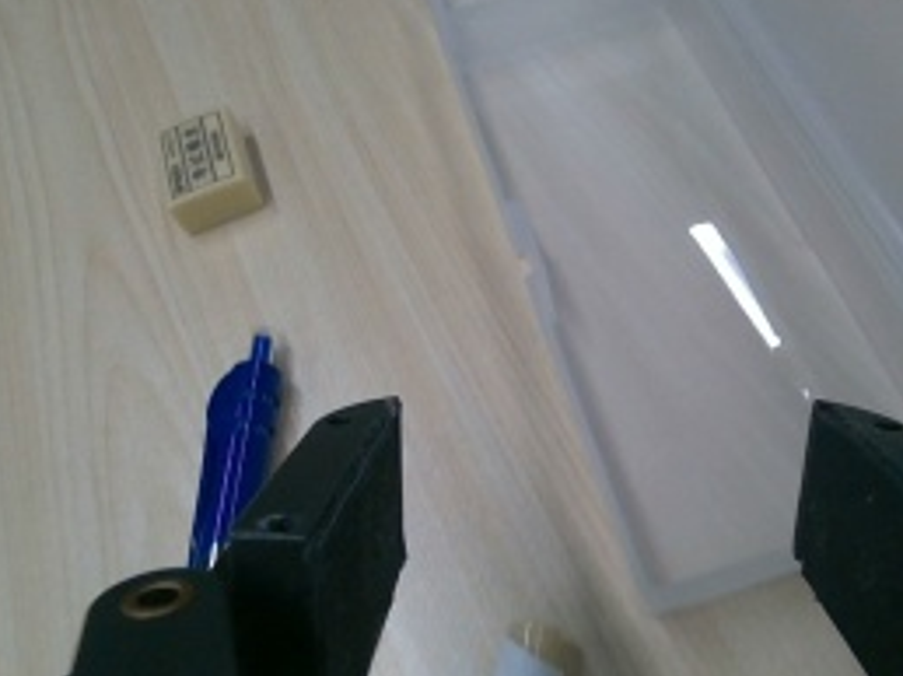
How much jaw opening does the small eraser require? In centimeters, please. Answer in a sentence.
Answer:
Edge to edge, the small eraser spans 2.1 centimeters.
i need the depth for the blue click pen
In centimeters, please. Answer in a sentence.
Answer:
The blue click pen appears at a camera distance of 17.2 centimeters.
